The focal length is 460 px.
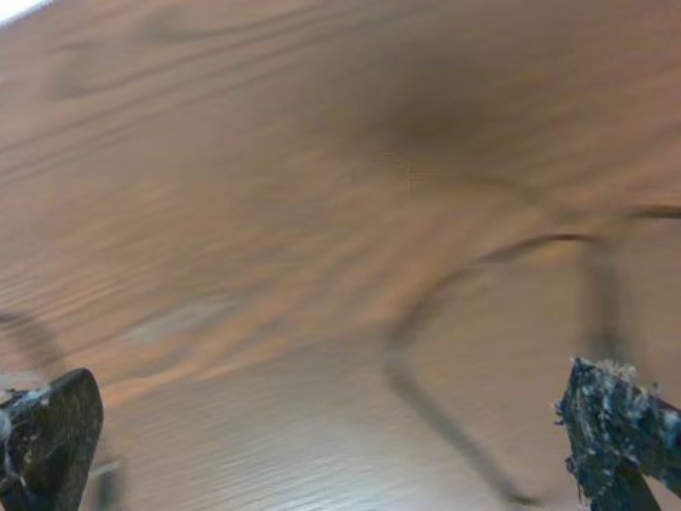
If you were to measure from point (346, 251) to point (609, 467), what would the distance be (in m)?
0.232

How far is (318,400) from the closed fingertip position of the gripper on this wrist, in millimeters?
203

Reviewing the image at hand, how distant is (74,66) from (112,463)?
0.311 metres

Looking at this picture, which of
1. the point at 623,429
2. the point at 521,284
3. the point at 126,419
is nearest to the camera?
the point at 623,429

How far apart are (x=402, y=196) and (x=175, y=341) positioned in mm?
182

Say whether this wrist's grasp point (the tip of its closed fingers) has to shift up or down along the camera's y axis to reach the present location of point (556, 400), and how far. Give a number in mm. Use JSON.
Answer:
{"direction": "down", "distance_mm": 48}

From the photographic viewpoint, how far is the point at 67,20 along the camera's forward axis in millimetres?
377

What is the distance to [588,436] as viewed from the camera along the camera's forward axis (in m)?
0.081

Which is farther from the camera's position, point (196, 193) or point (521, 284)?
point (196, 193)

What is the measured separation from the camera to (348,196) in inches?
12.10

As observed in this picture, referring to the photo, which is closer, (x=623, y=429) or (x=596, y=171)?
(x=623, y=429)

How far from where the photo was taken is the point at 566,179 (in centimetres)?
28.4

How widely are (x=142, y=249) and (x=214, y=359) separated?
0.098 meters

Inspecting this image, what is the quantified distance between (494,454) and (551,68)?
0.240 m

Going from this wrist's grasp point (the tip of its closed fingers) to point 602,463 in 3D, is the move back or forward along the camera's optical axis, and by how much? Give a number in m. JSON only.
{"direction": "back", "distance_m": 0.017}

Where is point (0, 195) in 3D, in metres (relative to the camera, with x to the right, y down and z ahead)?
(-0.276, -0.049, 0.360)

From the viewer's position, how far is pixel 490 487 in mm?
264

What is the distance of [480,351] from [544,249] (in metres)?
0.072

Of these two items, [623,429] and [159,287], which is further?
[159,287]

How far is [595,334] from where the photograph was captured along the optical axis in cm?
26.7

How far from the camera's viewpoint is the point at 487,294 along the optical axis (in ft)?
0.924

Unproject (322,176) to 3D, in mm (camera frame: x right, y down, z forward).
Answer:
(-12, -54, 313)

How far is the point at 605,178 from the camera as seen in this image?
0.921 ft

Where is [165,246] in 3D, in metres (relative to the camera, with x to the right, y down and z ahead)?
(-0.126, -0.007, 0.326)

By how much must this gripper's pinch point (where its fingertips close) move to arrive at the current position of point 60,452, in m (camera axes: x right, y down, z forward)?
(-0.046, 0.001, -0.015)

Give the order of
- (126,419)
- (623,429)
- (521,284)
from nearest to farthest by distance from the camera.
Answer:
1. (623,429)
2. (521,284)
3. (126,419)

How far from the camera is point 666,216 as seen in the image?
10.66 inches
